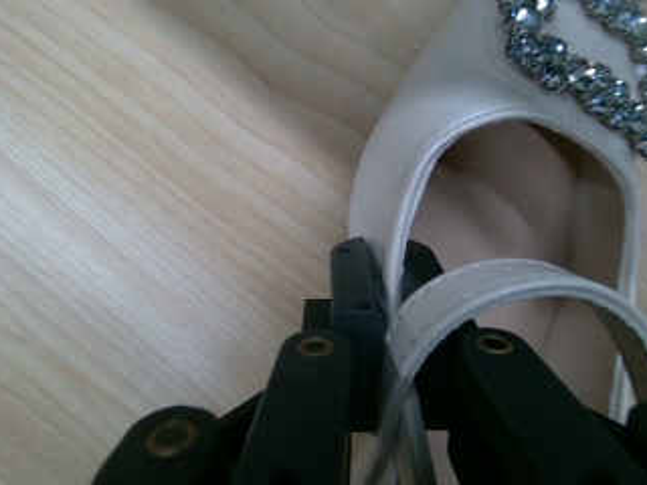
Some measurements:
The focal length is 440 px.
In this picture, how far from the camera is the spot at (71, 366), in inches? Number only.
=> 5.4
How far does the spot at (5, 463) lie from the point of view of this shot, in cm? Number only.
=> 13.7
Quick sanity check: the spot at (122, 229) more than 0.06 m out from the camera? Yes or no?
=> yes
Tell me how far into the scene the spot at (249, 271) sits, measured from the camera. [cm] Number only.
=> 14.1
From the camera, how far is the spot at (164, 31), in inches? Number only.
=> 5.5
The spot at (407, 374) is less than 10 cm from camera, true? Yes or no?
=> yes
